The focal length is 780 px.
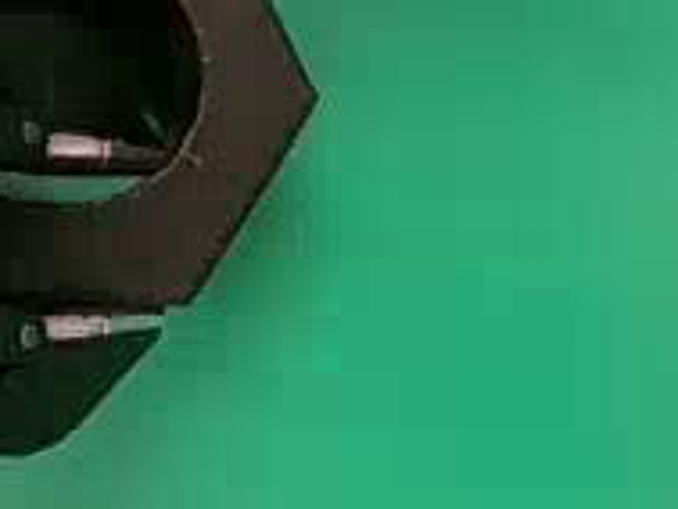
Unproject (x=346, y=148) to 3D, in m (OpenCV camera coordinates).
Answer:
(0.003, -0.037, 0.273)

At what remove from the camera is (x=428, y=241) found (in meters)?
0.28

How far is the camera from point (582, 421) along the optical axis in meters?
0.29

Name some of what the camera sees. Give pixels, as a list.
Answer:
- nut (238, 69)

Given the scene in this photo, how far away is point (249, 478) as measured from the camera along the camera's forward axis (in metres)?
0.26

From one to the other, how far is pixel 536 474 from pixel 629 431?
44 mm

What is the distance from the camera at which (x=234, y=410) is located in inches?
10.23

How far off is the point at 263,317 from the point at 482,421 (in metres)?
0.09

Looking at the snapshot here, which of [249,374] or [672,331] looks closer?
[249,374]

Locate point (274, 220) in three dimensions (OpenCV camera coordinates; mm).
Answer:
(-20, -11, 267)

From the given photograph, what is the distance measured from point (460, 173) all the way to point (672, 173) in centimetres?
9.7

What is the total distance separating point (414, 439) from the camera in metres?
0.27

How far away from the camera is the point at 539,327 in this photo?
0.28 m

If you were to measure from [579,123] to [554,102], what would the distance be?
0.01 m

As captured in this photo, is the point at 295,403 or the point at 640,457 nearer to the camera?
the point at 295,403

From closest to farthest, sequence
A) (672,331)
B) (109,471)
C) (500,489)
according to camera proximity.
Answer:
1. (109,471)
2. (500,489)
3. (672,331)

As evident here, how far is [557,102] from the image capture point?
0.963 ft

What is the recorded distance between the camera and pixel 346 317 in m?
0.27
